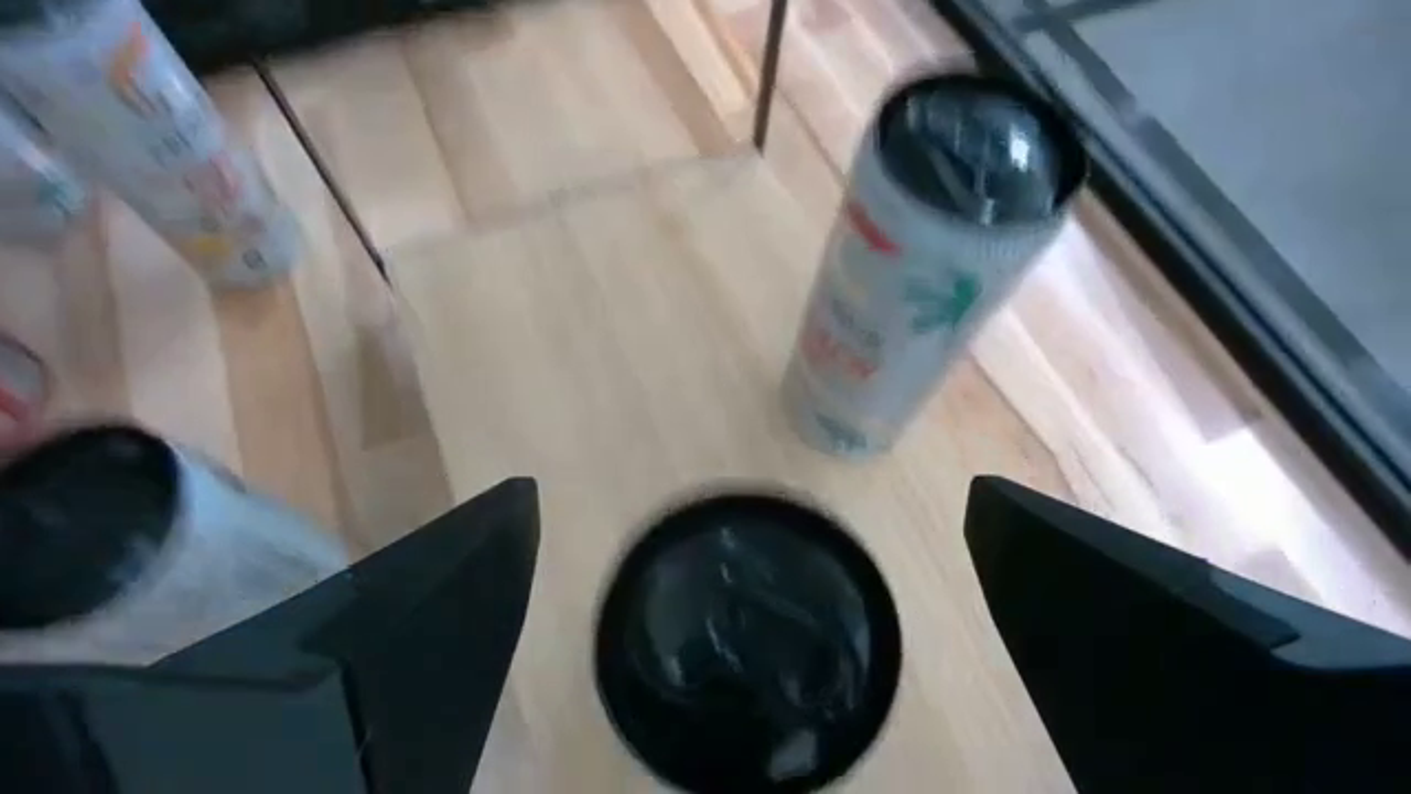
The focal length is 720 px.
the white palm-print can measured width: 5.0 cm
